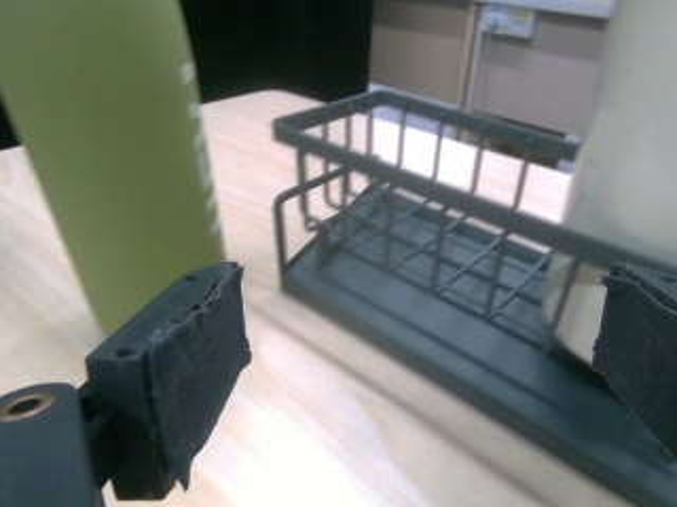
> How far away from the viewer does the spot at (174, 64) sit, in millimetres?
185
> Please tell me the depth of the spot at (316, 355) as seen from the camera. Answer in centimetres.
24.2
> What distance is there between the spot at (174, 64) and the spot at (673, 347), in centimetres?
18.8
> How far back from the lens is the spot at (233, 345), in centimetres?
9.4
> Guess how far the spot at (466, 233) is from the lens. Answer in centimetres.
26.5
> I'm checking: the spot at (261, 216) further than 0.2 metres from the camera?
Yes.
